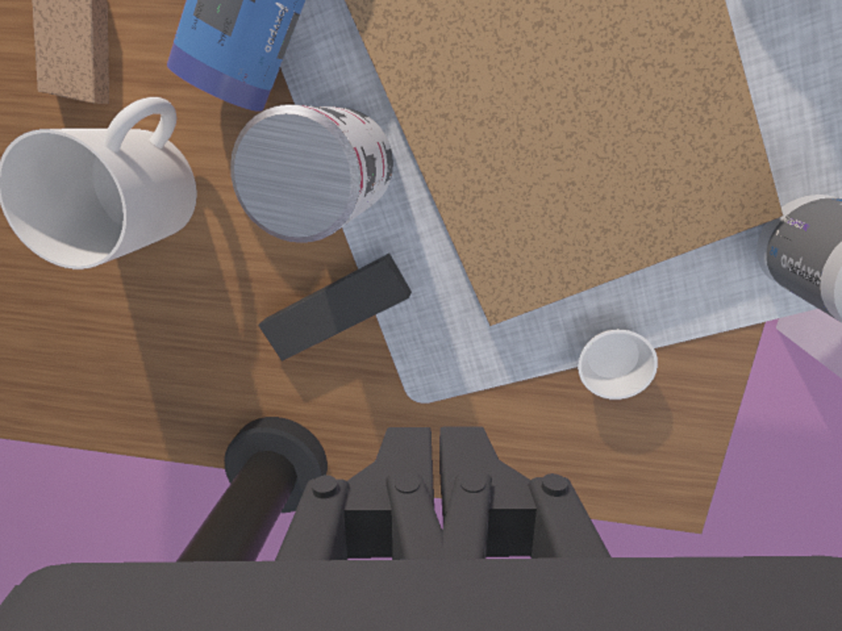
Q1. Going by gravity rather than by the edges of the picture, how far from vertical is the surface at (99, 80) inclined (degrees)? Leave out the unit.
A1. 2

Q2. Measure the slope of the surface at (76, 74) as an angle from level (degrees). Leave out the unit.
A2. 0

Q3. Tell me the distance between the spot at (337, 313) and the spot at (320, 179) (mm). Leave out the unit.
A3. 147

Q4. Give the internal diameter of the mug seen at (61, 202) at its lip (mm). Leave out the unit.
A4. 83

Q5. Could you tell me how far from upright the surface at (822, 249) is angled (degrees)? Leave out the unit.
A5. 0

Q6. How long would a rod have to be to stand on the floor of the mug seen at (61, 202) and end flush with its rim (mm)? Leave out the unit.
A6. 83

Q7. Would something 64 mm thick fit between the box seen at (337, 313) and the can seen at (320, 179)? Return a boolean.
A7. false

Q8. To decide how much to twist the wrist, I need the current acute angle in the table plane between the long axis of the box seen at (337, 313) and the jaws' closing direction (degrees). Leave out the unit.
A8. 29

